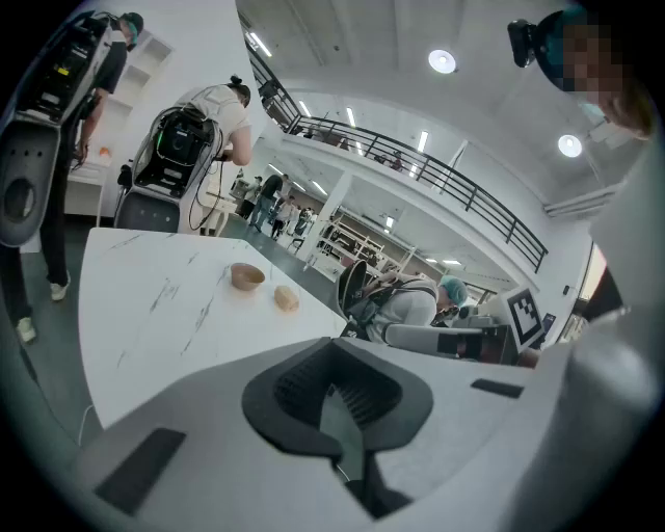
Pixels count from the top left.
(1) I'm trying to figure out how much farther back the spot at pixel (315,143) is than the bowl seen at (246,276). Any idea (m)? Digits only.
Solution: 3.07
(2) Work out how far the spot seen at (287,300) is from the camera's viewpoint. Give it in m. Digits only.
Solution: 0.48
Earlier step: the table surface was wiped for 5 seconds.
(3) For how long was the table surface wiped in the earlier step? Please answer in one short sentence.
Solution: The table surface was wiped for 5 seconds.
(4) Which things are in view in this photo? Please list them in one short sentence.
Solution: In view are a white marbled table, a brown bowl, a small tan object, several people, backpack-mounted equipment, a balcony railing, shelves and ceiling lights.
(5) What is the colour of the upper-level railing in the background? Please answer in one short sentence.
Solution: The railing is black.
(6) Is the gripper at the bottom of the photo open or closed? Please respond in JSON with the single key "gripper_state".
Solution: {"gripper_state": "open"}
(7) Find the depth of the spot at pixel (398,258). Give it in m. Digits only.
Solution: 4.64
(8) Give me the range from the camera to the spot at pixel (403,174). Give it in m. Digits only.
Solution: 3.07
